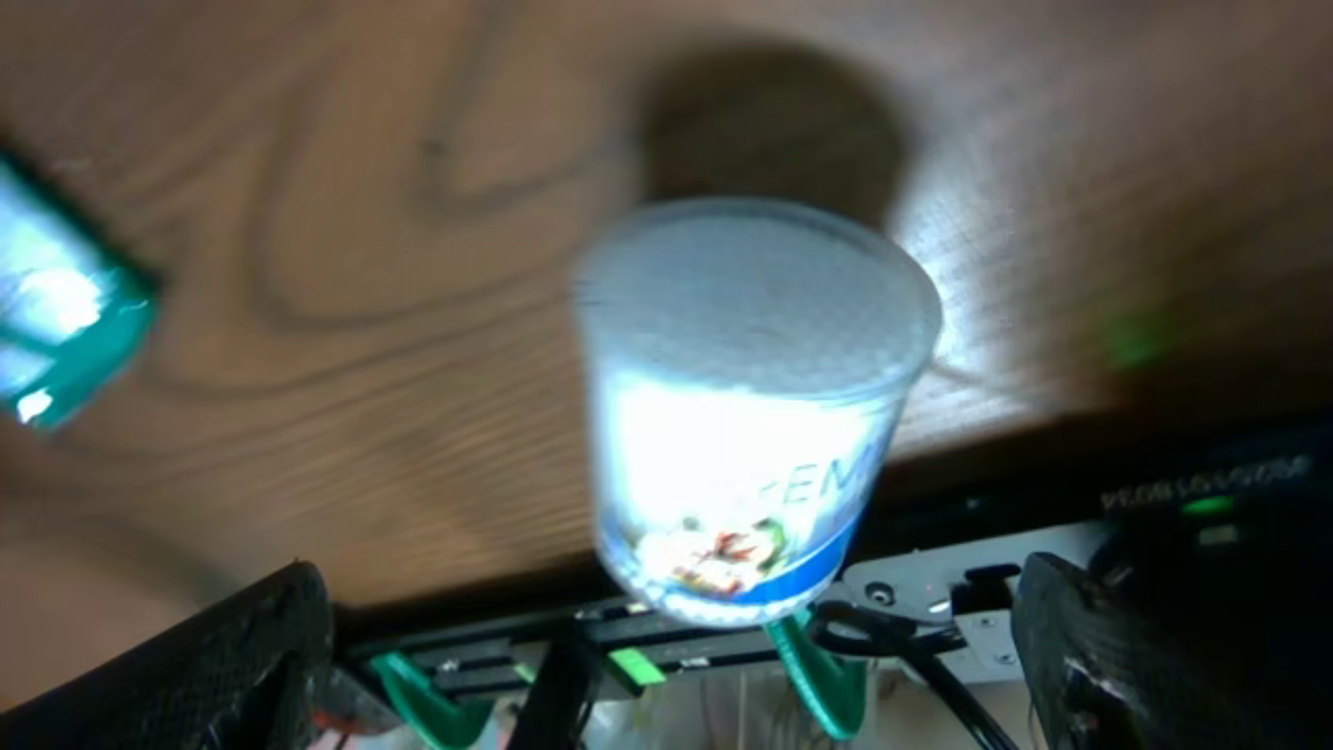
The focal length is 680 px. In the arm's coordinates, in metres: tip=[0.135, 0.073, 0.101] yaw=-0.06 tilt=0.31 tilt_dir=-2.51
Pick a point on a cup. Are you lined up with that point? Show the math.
Cup: pixel (742, 396)
Going straight down, the gripper lands at: (715, 426)
Offset right in the picture: about 0.005 m
Offset up in the picture: about 0.006 m
Picture right, in the arm's axes = (cos(yaw), sin(yaw)) = (cos(-0.06), sin(-0.06)) = (0.998, -0.060)
Picture up, in the arm's axes = (-sin(yaw), cos(yaw)) = (0.060, 0.998)
Move = offset right * picture right + offset up * picture up = 0.005 * (0.998, -0.060) + 0.006 * (0.060, 0.998) = (0.005, 0.006) m
Goal = tip + move = (0.135, 0.073) + (0.005, 0.006) = (0.140, 0.079) m
Length of the move = sqrt(0.005^2 + 0.006^2) = 0.008 m
Lined up (within 0.02 m)? 0.008 < 0.02, so yes
